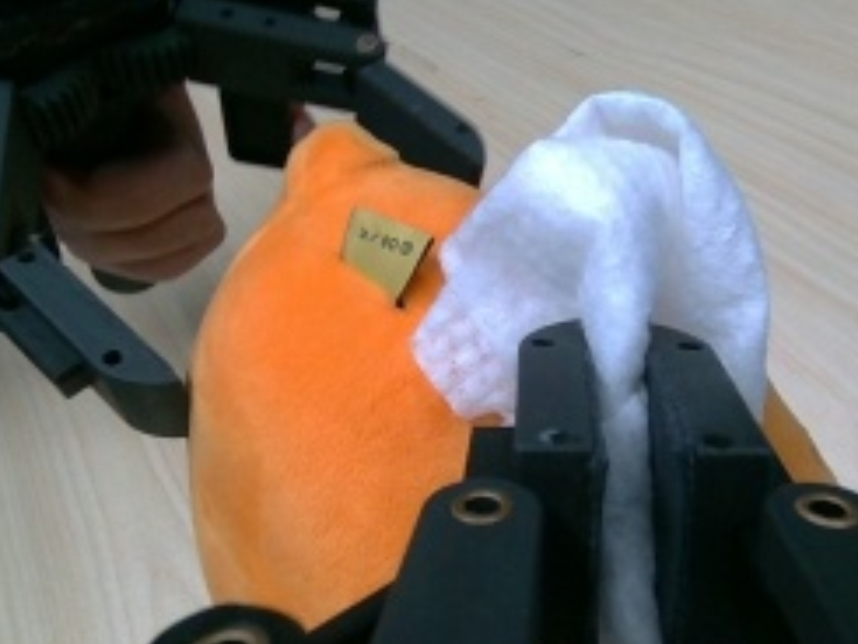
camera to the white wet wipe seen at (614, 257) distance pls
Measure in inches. 3.9 inches
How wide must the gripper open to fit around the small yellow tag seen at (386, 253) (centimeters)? 1.0 centimeters
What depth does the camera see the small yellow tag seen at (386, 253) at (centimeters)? 12.5 centimeters
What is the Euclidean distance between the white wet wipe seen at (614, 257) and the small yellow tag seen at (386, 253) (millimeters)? 43 millimeters
